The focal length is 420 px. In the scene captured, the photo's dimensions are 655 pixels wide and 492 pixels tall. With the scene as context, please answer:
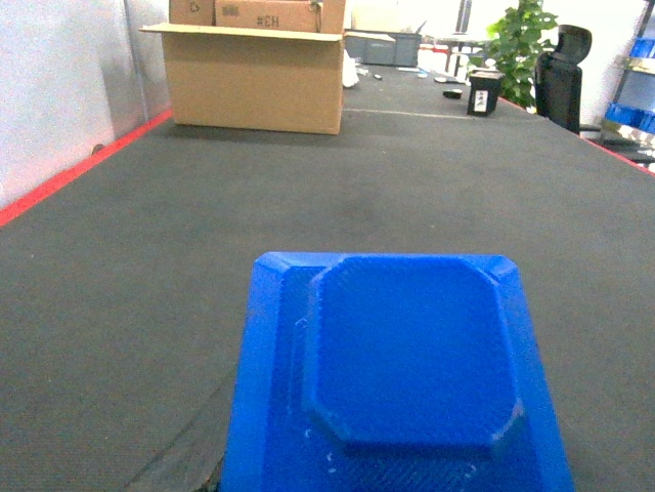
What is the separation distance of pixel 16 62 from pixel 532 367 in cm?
91.2

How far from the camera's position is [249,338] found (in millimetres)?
66

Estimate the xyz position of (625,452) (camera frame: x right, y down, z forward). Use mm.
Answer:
(235, 159, 334)

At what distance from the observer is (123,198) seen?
712 millimetres

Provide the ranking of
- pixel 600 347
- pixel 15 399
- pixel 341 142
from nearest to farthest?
pixel 15 399, pixel 600 347, pixel 341 142

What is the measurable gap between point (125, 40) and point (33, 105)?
409mm

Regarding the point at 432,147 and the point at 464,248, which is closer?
the point at 464,248

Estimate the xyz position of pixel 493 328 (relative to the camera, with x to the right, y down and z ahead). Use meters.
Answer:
(0.024, 0.011, 0.064)

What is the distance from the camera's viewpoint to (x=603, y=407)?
1.221 ft

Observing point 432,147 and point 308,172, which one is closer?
point 308,172

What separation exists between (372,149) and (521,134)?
55.5cm

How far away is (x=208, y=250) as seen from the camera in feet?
1.881

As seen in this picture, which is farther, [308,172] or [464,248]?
[308,172]

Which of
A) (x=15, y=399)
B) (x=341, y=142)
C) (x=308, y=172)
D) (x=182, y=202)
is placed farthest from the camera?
(x=341, y=142)

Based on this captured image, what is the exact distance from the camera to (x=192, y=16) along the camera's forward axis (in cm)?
103.7

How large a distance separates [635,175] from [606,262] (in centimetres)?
54.0

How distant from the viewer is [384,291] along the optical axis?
0.066 meters

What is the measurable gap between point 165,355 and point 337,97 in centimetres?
86.7

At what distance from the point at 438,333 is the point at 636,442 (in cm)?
39.2

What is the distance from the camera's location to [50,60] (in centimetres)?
77.3

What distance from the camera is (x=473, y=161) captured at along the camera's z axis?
39.63 inches

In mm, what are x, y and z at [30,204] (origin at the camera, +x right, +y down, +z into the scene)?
(-513, -88, 693)

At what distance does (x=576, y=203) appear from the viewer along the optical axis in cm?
81.4
